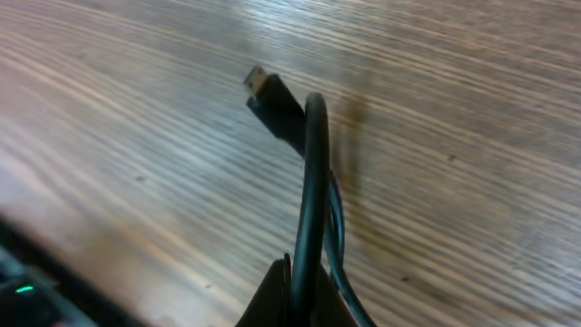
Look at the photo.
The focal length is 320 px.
Operator: Looking at this photo, what's the depth of the small plug @ (267, 92)?
Robot: About 4.2 inches.
Operator: For this image, is the camera closer to the spot at pixel (441, 64) or not, when compared with the spot at pixel (263, 215)? Write 1 for yes and 0 for no.
Robot: 1
Operator: Is the spot at pixel (189, 23) farther from the camera than the spot at pixel (178, 185)? Write 1 for yes and 0 for no.
Robot: 0
Operator: Could you estimate how far the spot at pixel (469, 175) is from the camera?
Robot: About 5.0 inches.
Operator: Camera distance of the spot at pixel (407, 117)?
Robot: About 5.2 inches.
Operator: Range to the spot at pixel (129, 115)?
Robot: About 8.5 inches.
